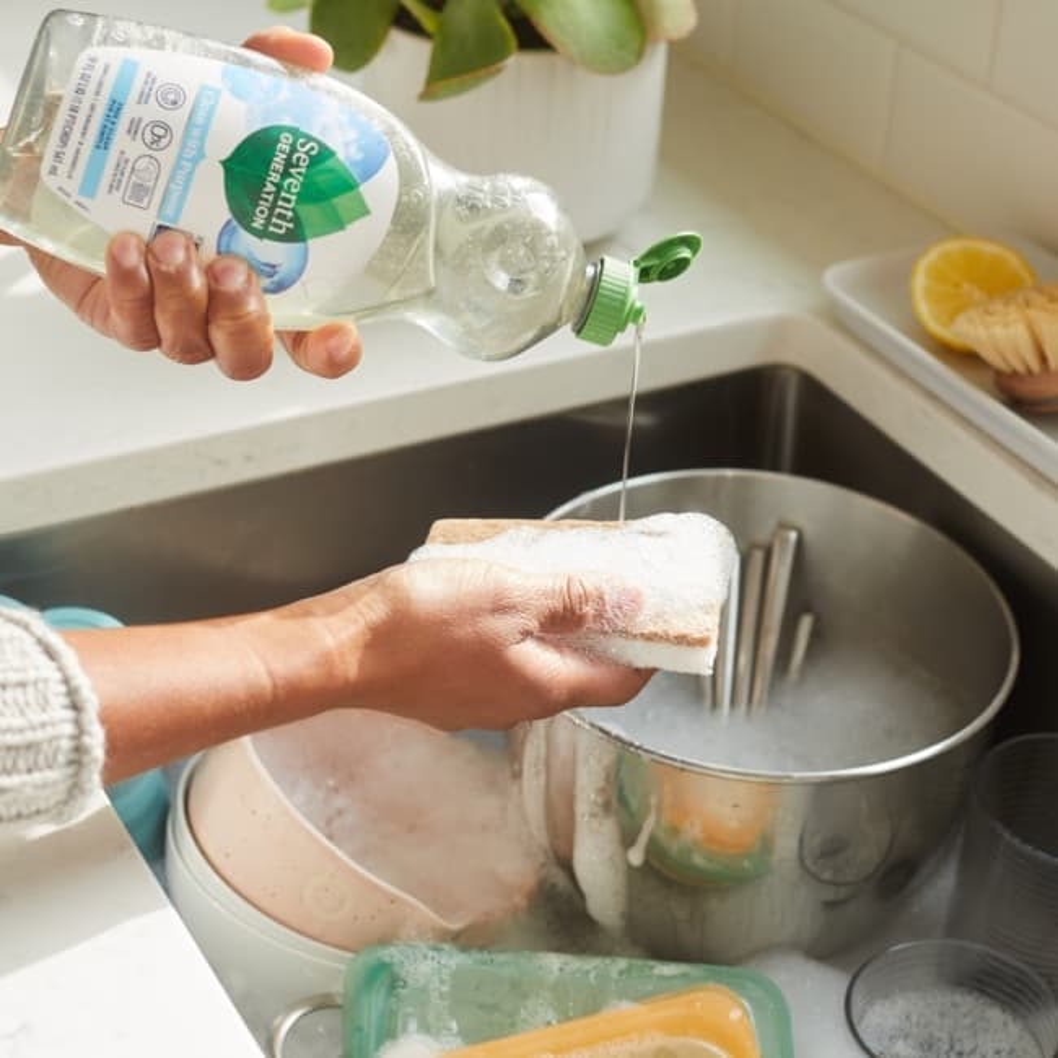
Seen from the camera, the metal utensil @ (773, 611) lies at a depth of 1191mm.
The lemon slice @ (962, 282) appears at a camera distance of 1189mm.
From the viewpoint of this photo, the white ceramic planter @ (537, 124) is 1213mm away.
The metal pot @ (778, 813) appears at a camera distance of 998mm.
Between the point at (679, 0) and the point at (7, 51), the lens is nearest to the point at (679, 0).
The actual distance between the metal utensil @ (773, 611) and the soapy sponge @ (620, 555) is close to 177mm.
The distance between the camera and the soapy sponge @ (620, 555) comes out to 1034mm.
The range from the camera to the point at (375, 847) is 1085mm.
